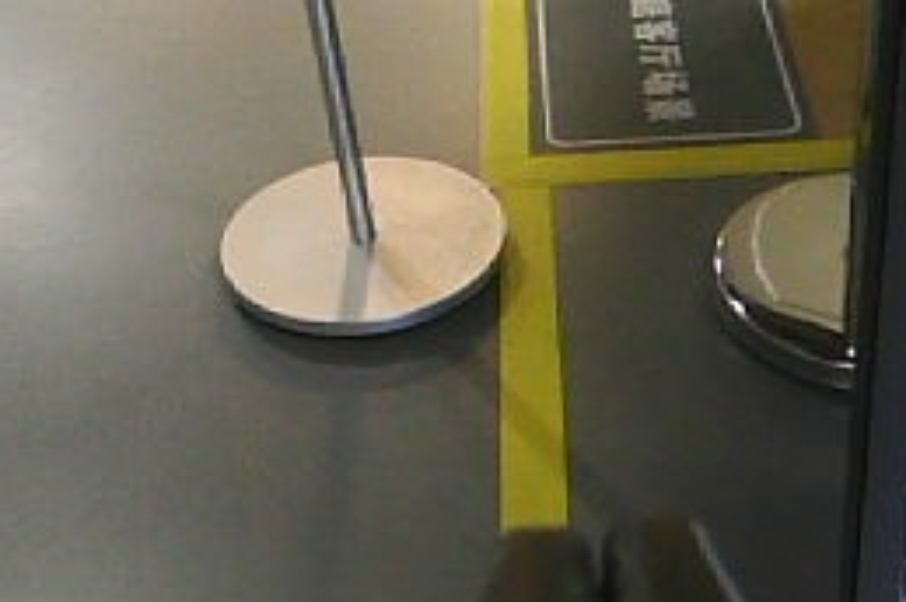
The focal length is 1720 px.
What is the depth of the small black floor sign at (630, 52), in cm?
198.6
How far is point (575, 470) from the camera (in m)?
1.420
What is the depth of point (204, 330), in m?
1.597
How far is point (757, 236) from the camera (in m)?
1.629
